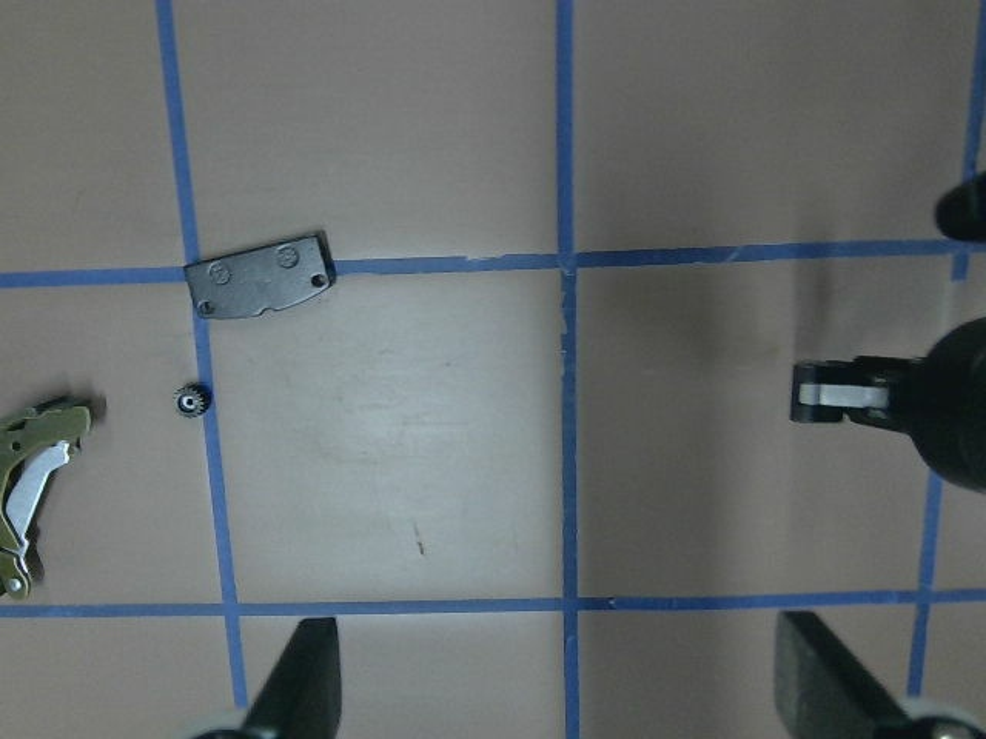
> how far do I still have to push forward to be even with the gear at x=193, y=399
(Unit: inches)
In the pointing direction, the distance still to close between the jaws and the gear at x=193, y=399 is 12.2 inches.
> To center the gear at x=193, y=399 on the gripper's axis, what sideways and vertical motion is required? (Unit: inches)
You point straight at the gear at x=193, y=399 after moving 8.4 inches to the left and 0.2 inches up.
